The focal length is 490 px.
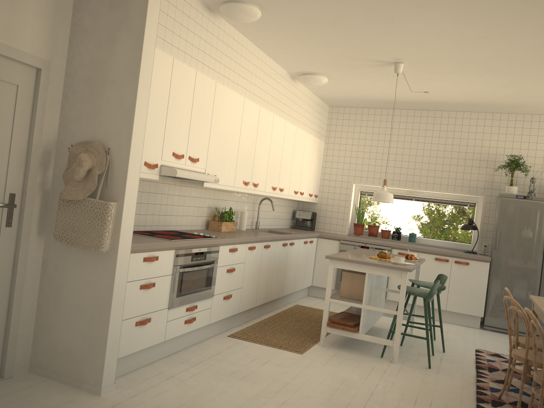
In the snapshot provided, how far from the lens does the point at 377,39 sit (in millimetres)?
4492

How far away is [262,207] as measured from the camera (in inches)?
258

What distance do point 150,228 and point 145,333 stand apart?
3.63 ft

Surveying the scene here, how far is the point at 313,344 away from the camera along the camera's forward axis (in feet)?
15.4

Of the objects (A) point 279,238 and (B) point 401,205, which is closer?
(A) point 279,238

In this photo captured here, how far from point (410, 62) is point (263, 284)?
281cm

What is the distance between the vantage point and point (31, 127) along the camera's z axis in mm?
3083

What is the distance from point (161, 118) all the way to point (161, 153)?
0.89 feet

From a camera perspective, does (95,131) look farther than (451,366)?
No

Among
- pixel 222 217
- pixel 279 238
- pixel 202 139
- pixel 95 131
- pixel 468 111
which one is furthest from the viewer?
pixel 468 111

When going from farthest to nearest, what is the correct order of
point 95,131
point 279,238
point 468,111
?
1. point 468,111
2. point 279,238
3. point 95,131

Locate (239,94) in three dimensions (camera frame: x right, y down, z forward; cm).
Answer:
(-33, -109, 488)

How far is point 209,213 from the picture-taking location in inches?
207

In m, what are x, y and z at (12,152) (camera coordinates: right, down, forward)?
(-1.58, -0.31, 2.99)

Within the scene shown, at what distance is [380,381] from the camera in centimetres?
392

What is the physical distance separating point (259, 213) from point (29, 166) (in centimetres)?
350

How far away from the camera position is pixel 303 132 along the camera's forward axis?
6.74 m

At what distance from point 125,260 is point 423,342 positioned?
3.58 meters

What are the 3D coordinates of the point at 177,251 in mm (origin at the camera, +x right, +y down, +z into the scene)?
(-715, 362, 3709)

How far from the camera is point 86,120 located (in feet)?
10.4

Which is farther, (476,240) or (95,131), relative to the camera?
(476,240)

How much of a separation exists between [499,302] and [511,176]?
163 cm

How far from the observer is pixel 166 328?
3.72 m
